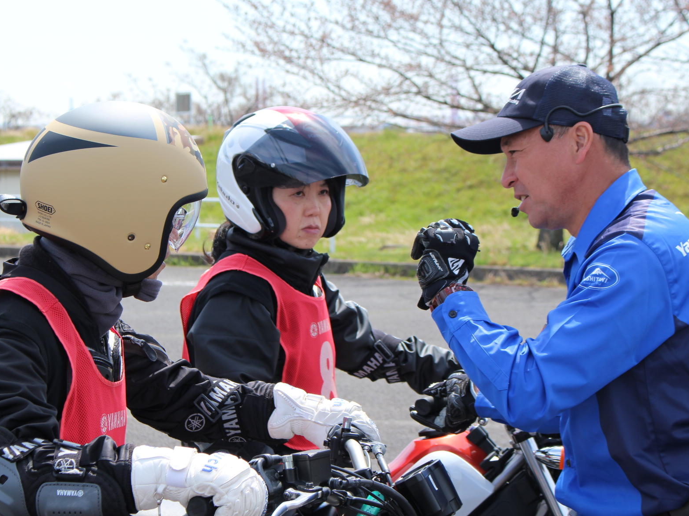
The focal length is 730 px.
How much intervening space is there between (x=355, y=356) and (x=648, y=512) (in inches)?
59.9

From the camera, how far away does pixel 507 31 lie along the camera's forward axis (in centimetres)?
1188

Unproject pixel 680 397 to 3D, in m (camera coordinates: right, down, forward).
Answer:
(0.83, 0.35, 1.82)

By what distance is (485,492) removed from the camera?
8.50 ft

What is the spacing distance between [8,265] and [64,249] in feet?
0.50

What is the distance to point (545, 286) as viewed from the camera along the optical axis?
35.3 ft

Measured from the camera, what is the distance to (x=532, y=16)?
11.8 meters

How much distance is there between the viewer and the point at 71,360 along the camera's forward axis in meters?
1.81

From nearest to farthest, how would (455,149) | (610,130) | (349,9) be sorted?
(610,130) < (349,9) < (455,149)

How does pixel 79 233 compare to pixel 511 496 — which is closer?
pixel 79 233

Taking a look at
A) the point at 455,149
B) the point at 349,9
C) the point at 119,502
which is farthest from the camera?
the point at 455,149

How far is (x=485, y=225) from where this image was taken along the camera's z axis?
18.5 meters

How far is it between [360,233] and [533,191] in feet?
53.3

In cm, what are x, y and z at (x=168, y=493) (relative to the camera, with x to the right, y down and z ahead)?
(-37, 49, 151)

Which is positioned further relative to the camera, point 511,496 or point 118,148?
point 511,496

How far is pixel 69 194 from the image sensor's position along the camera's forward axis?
2027 mm

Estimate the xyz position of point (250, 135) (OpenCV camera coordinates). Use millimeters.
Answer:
(-377, -488, 2898)

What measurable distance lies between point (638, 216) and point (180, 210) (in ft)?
4.40

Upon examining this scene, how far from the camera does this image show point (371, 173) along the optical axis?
2373cm

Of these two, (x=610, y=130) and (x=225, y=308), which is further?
(x=225, y=308)

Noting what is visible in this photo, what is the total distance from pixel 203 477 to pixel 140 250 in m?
0.83

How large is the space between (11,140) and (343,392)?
30.9 meters

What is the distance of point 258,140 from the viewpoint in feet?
9.41
